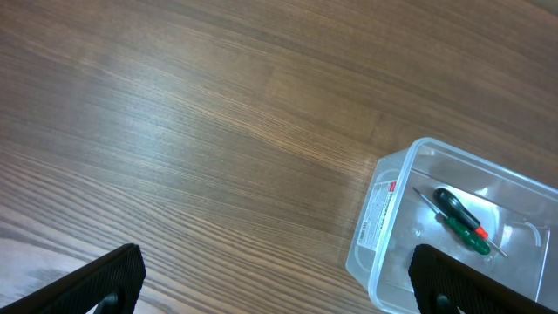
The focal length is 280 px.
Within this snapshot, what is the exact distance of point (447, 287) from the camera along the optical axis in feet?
0.248

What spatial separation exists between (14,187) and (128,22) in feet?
0.802

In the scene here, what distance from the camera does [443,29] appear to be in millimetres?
437

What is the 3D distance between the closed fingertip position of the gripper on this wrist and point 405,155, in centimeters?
26.7

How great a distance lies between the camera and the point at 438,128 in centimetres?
41.5

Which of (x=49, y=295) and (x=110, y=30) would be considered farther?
(x=110, y=30)

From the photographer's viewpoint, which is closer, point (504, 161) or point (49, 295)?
point (49, 295)

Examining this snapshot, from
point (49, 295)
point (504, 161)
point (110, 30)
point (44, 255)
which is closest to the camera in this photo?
point (49, 295)

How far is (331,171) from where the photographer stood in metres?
0.384

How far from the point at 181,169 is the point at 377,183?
25.3 centimetres

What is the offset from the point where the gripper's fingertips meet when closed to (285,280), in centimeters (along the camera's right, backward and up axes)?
(0.8, -26.4, -12.2)

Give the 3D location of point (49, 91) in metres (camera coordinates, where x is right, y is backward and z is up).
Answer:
(-0.284, -0.345, 0.083)

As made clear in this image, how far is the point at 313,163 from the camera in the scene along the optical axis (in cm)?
38.2

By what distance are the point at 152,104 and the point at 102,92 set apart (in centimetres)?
6.2

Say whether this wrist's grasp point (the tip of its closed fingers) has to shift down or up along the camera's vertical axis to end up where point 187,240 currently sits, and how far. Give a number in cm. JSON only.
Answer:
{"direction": "down", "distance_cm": 6.7}

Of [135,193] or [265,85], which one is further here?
[265,85]

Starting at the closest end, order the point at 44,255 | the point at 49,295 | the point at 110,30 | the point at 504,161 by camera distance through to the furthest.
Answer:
1. the point at 49,295
2. the point at 44,255
3. the point at 110,30
4. the point at 504,161

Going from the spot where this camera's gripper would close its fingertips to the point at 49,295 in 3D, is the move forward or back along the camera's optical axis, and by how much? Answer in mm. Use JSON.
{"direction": "back", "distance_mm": 35}

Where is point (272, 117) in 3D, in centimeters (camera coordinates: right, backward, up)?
(-1.0, -38.1, 5.5)

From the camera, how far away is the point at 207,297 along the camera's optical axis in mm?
344

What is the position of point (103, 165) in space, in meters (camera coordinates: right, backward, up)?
(-0.216, -0.344, -0.009)

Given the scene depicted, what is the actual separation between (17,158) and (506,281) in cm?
66.4

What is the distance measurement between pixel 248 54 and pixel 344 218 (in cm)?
25.8

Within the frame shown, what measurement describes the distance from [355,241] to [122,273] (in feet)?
1.086

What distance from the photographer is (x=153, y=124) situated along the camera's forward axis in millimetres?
358

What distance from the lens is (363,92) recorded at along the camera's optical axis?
1.328 ft

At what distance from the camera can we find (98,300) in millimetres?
73
